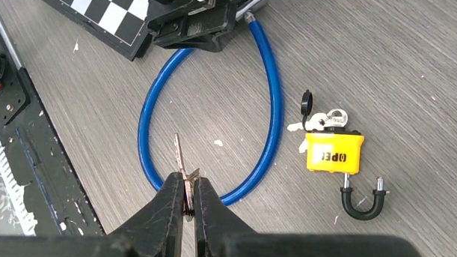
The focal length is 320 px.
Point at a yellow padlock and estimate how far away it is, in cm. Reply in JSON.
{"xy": [333, 156], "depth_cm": 28.7}
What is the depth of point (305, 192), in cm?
31.9
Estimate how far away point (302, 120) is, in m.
0.313
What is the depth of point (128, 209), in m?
0.408
